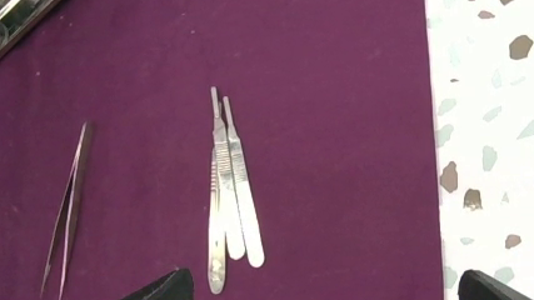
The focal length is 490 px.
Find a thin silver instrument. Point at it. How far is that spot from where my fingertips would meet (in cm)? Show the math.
Where the fingertips would meet: at (325, 283), depth ≈ 14.9 cm
Thin silver instrument: at (251, 235), depth ≈ 33.5 cm
Ahead = object depth - fingertip depth = 33.5 - 14.9 = 18.6 cm
Right of the fingertips ≈ -5.2 cm
Down from the fingertips ≈ -1.0 cm
Total distance = √(ahead² + right² + down²) = √(18.6² + (-5.2)² + (-1.0)²) = 19.3 cm
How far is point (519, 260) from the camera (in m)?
0.31
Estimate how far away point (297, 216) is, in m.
0.33
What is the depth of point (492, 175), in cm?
31.8
